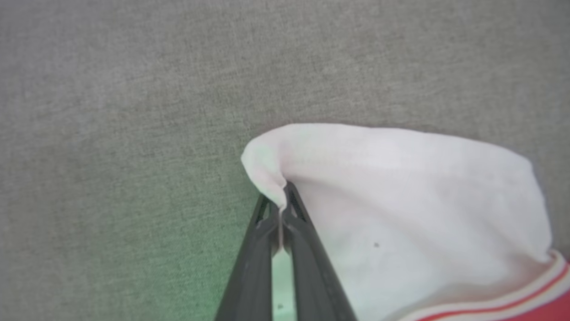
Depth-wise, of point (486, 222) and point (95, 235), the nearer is point (95, 235).
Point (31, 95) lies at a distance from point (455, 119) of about 22.3 cm.
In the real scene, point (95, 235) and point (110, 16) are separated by 11.2 cm, point to point.
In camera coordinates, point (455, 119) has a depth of 12.0 cm.
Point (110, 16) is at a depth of 10.8 cm.
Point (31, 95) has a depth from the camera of 10.5 cm.
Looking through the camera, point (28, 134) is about 10.5 cm away.
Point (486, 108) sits 12.2 cm from the camera.
